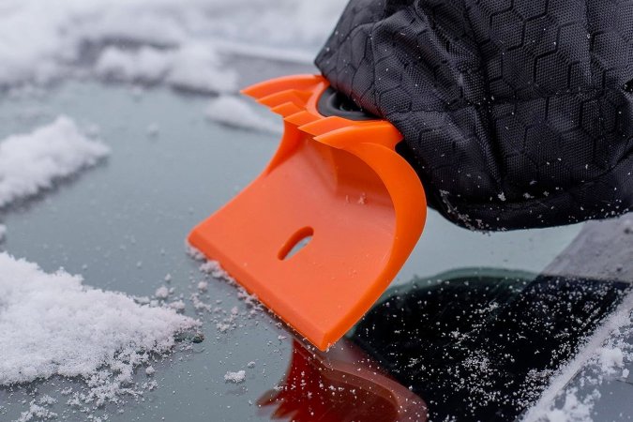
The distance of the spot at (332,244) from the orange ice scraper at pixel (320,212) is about 0.023 meters.
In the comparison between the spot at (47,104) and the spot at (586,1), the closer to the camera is the spot at (586,1).
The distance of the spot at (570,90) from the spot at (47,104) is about 0.417 meters.
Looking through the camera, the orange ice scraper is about 0.626 meters away.
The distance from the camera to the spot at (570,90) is 0.553 meters.
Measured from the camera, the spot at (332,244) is 0.611 meters away.
